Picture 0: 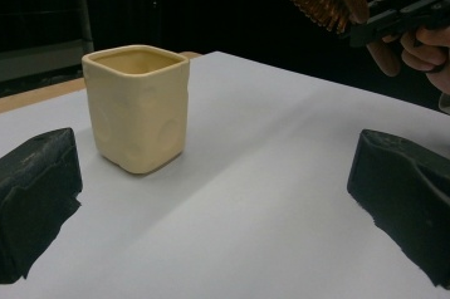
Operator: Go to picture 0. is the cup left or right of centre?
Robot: left
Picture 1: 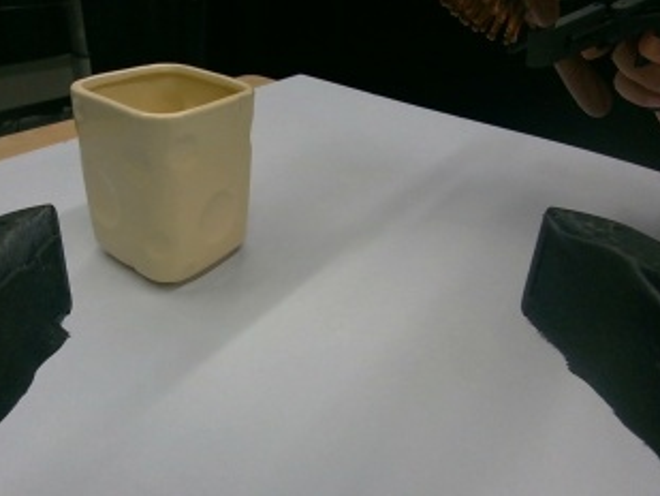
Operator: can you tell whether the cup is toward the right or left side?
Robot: left
